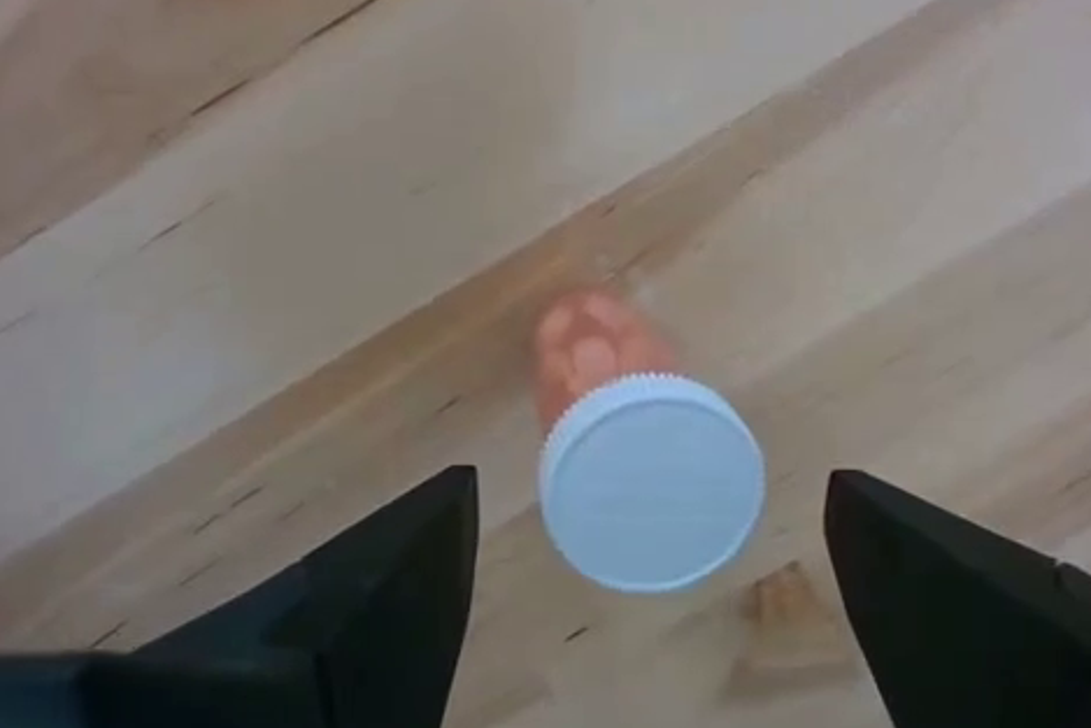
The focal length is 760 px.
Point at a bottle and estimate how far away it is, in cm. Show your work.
Position in the image: (652, 457)
Endpoints: (546, 525), (693, 382)
Size in the image = sqrt((693 - 546)^2 + (525 - 382)^2) = 205 px
Actual size ≈ 2.4 cm
Distance = focal length * actual size / size in the image = 760 * 2.4 / 205 = 8.9 cm
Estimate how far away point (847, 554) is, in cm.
9.9
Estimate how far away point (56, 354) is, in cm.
13.0
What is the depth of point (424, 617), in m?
0.08
